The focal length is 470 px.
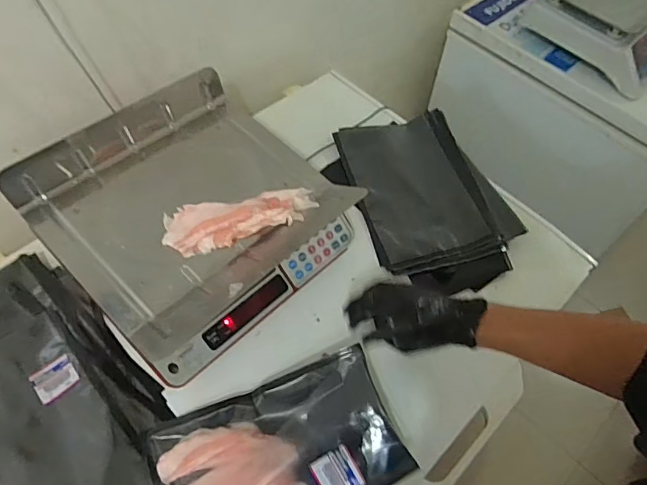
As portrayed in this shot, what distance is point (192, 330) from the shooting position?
0.610 metres

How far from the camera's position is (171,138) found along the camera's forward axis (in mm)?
757

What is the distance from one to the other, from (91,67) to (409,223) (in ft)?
1.767

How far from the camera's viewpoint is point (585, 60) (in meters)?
1.038

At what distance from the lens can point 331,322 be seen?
27.75 inches

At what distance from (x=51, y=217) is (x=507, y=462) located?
0.742 metres

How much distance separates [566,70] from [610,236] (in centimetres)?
45.7

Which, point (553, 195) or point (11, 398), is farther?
point (553, 195)

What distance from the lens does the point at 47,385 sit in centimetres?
62.5

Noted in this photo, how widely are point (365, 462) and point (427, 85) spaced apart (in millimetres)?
1173

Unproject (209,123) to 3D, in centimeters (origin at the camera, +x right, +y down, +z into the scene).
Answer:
(-18.3, -19.0, 78.5)

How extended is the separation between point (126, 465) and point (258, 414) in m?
0.165

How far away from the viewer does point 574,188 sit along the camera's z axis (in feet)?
4.088

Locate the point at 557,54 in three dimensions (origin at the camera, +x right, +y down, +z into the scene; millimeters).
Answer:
(544, -435, 1093)

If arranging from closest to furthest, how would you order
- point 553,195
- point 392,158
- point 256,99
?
point 392,158, point 256,99, point 553,195

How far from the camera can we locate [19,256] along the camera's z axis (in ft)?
2.399

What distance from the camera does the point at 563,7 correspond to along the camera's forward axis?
1.084 m

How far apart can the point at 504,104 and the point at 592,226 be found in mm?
415

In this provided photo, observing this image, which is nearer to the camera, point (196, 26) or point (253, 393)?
point (253, 393)

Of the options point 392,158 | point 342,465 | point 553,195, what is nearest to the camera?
point 342,465

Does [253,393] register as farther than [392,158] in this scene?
No

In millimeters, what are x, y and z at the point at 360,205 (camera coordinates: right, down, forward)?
(64, -63, 807)

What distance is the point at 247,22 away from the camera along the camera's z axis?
0.876 meters
